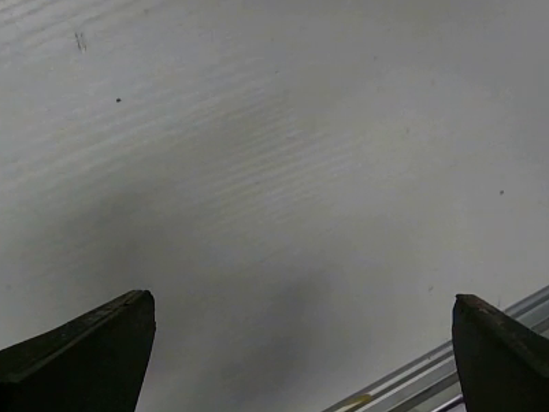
<question>Estimate how far from the lens point (360, 19) is. In centimeters, please. Answer in a sentence.</question>
<answer>The range from the camera to point (360, 19) is 22 centimetres.</answer>
<question>Give me the range from the camera to point (251, 67). In centimeters, please. Answer in a sentence.</question>
<answer>The camera sees point (251, 67) at a depth of 22 centimetres.</answer>
<question>Note to self: check how much farther point (360, 371) is from the camera than point (81, 141). In centimeters, please. Answer in a sentence.</question>
<answer>The additional distance from the camera to point (360, 371), beyond point (81, 141), is 6 centimetres.</answer>
<question>How far is it from point (81, 141) over to point (251, 67)? In centimeters, please. Answer in a sentence.</question>
<answer>The segment joining point (81, 141) and point (251, 67) has a length of 7 centimetres.</answer>
<question>Point (266, 331) nearer to the lens than point (28, 97)? Answer yes or no.</question>
<answer>No</answer>
<question>I'm wondering how far point (360, 371) is from point (28, 97). In centimeters, please. Answer in a sentence.</question>
<answer>The Euclidean distance from point (28, 97) to point (360, 371) measures 19 centimetres.</answer>
<question>How far does the camera sit from point (441, 114)? In centimeters, please. Answer in a sentence.</question>
<answer>Point (441, 114) appears at a camera distance of 24 centimetres.</answer>
